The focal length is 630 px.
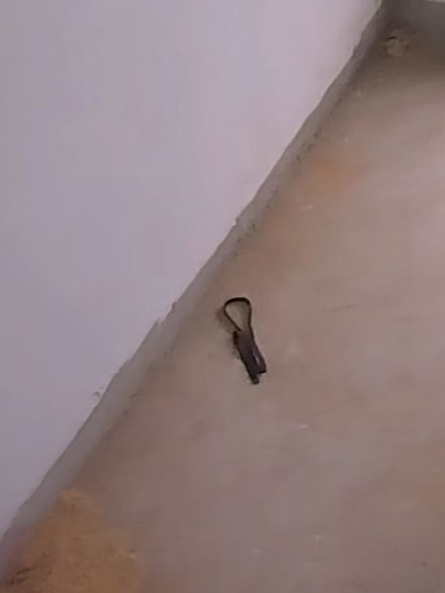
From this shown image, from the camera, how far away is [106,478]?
1.629m

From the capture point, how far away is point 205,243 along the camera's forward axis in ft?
5.788

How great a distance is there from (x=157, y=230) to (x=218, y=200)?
27.7cm

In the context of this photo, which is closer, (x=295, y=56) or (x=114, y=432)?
(x=114, y=432)

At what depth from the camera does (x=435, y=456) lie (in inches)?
59.55

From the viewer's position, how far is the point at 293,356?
72.83 inches

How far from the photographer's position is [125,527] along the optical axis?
1.579 metres

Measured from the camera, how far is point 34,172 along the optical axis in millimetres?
1100

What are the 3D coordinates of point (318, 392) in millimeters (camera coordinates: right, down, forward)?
(272, 275, 1778)

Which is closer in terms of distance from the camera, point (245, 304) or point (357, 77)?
point (245, 304)

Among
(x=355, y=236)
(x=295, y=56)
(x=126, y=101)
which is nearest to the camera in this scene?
(x=126, y=101)

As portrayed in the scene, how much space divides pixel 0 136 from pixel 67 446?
2.579 feet

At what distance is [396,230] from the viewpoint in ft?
7.118

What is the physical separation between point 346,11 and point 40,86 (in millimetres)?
1442

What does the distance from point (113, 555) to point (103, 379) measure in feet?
1.443

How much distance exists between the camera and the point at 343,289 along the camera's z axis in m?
2.004

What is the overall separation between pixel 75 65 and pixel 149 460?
3.221 feet

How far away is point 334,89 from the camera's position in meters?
2.404

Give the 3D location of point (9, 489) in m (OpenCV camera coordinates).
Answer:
(-0.461, 0.418, 1.362)

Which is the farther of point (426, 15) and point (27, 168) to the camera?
point (426, 15)

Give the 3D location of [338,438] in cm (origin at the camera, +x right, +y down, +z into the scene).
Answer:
(31.0, 37.9, 165.6)

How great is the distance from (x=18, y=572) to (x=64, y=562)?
108 mm

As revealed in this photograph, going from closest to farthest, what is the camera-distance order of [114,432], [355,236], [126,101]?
1. [126,101]
2. [114,432]
3. [355,236]
